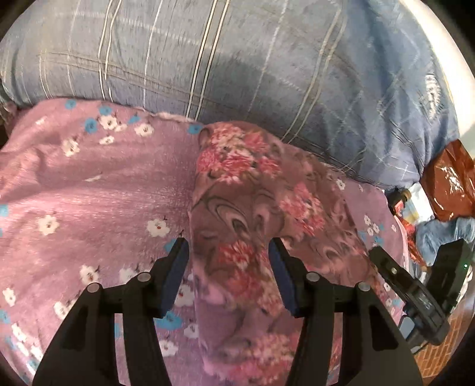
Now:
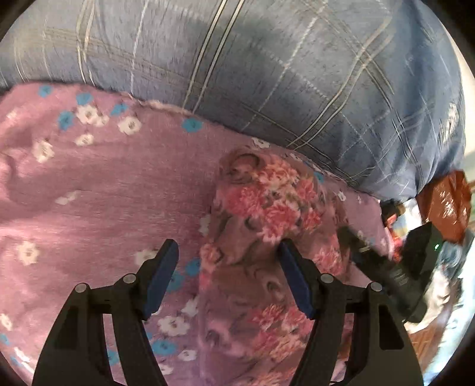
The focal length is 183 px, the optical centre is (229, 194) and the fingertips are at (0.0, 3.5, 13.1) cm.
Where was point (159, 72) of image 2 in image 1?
[166, 87]
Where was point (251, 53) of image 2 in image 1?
[233, 63]
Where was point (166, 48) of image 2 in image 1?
[169, 68]
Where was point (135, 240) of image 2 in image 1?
[148, 211]
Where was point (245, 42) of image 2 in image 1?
[228, 56]
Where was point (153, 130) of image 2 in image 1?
[164, 133]
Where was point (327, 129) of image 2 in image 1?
[310, 119]
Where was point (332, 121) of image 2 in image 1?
[313, 111]
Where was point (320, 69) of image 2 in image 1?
[291, 67]
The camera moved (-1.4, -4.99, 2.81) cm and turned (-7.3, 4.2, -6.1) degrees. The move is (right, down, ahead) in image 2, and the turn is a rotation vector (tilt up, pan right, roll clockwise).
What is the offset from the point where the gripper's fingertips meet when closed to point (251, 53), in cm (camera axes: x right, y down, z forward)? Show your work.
Same point in image 1: (233, 63)
Lens distortion: large, but it has little effect on this depth
With the camera's turn undone = (233, 63) rotated by (7.3, -4.2, 6.1) degrees = (236, 25)
Disparity in y = 25 - 53 = -28 px
Pixels from centre = 25 - 194 = -169 px
Depth = (focal length * move down - pixels from centre * move ahead) / disparity = (183 * (-4.99) - (-169) * 2.81) / (-28) = (-913.17 - (-474.89)) / (-28) = -438.28 / (-28) = 15.7 cm
Right of the camera ~ 2.3 cm
Down from the camera ~ -15.7 cm
Offset = (right, down, depth) - fingertips = (2.3, -15.7, 15.7) - (0.0, 3.5, 13.1) = (2.3, -19.2, 2.6) cm
Is that point where the fingertips would close? no
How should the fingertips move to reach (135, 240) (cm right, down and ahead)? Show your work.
Same point in image 1: (148, 211)
Lens distortion: large, but it has little effect on this depth
With the camera's turn undone = (148, 211) rotated by (7.3, -4.2, 6.1) degrees = (131, 178)
Disparity in y = 178 - 240 = -62 px
Pixels from centre = 178 - 194 = -16 px
Depth = (focal length * move down - pixels from centre * move ahead) / disparity = (183 * (-4.99) - (-16) * 2.81) / (-62) = (-913.17 - (-44.96)) / (-62) = -868.21 / (-62) = 14.0 cm
Right of the camera ~ -8.1 cm
Down from the camera ~ 3.9 cm
Offset = (right, down, depth) - fingertips = (-8.1, 3.9, 14.0) - (0.0, 3.5, 13.1) = (-8.1, 0.4, 0.9) cm
Is that point where the fingertips would close? no
